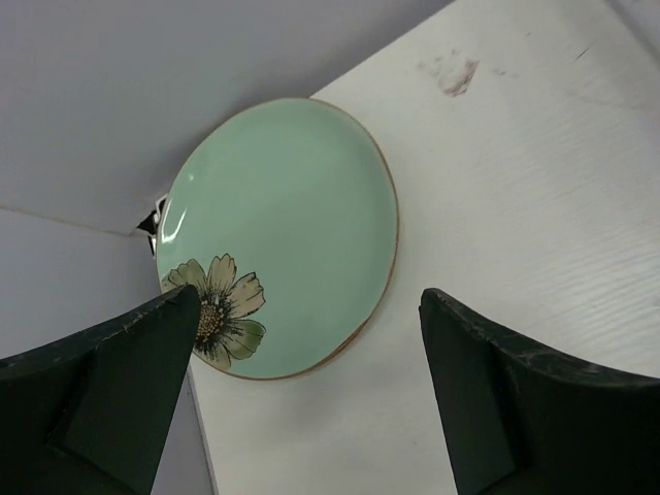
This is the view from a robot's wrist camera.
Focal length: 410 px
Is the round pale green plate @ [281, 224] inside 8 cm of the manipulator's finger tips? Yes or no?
No.

